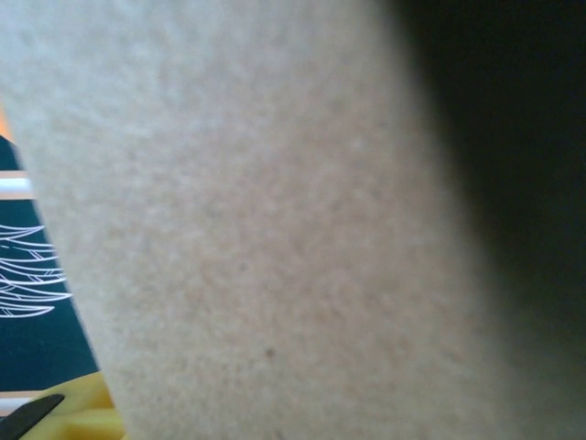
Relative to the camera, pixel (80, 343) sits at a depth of 46.0 centimeters.
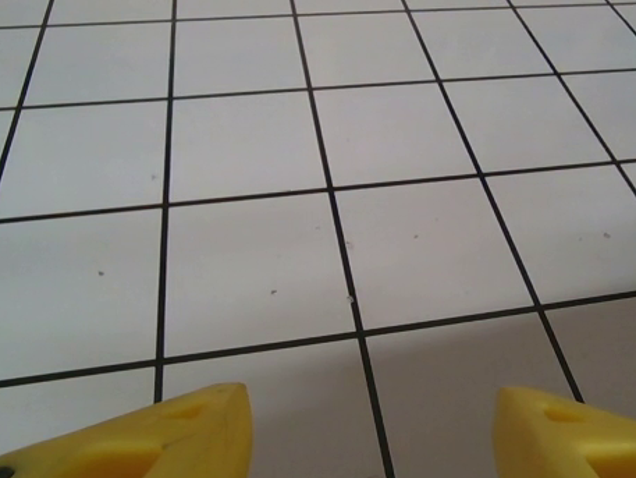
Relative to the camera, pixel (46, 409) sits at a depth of 26.3 centimeters.
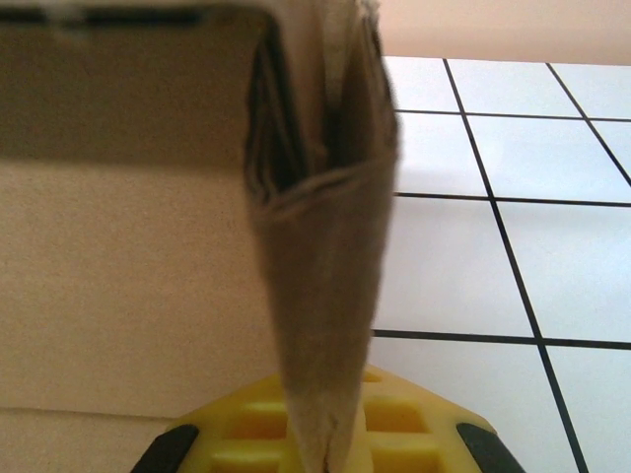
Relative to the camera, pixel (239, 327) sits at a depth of 11.0 centimeters.
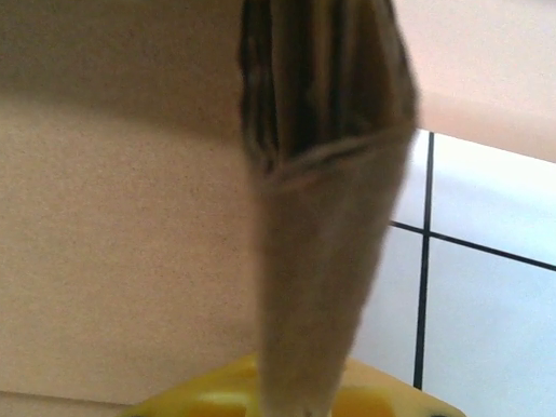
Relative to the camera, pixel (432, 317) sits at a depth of 20.3 centimeters.
